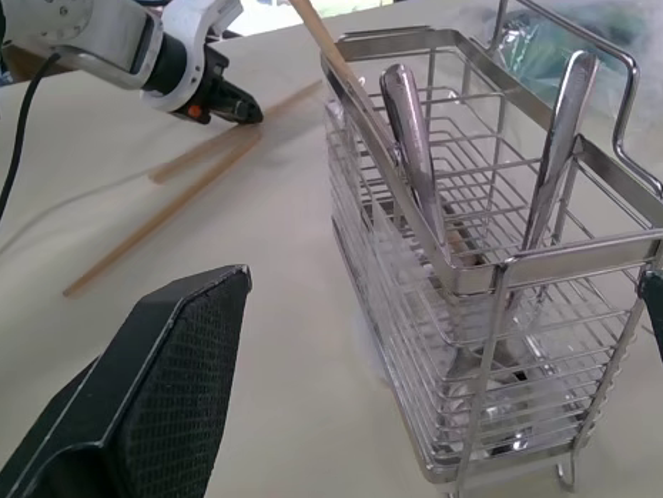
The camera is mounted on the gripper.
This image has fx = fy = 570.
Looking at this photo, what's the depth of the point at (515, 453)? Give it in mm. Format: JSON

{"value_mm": 249}

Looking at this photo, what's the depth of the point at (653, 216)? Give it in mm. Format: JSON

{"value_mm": 183}

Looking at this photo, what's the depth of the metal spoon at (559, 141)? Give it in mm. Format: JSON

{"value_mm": 214}

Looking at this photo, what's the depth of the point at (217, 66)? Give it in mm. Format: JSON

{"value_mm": 487}

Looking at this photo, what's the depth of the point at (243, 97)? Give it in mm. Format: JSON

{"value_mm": 519}

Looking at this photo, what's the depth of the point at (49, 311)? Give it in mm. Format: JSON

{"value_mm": 365}

